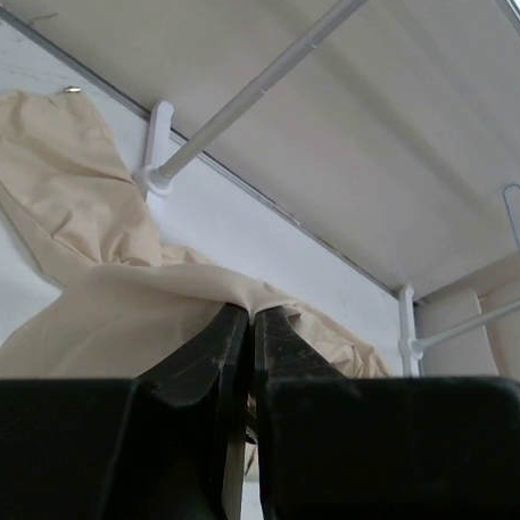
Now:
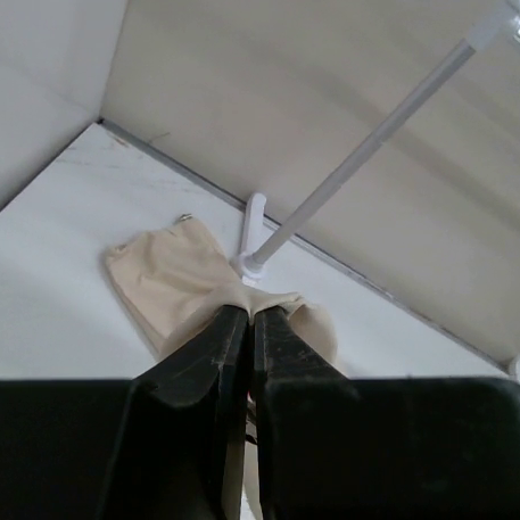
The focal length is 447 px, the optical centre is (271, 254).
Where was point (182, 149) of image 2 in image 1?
[73, 38]
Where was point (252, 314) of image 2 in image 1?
on the gripper
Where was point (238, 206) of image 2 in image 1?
[141, 115]
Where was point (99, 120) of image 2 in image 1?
out of view
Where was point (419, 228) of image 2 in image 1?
[332, 153]
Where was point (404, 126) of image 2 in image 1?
[328, 39]
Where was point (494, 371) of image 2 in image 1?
[386, 297]
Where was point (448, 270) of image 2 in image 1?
[355, 198]
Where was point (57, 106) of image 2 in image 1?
out of view
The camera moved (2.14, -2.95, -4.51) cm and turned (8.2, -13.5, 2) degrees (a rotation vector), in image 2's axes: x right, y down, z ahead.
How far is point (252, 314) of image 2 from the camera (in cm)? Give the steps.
Match in image 1: it moves with the camera, so can't triangulate
Depth ≈ 12.0 cm
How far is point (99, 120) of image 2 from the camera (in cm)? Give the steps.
Match in image 1: out of view, so can't triangulate
Depth ≈ 82.3 cm
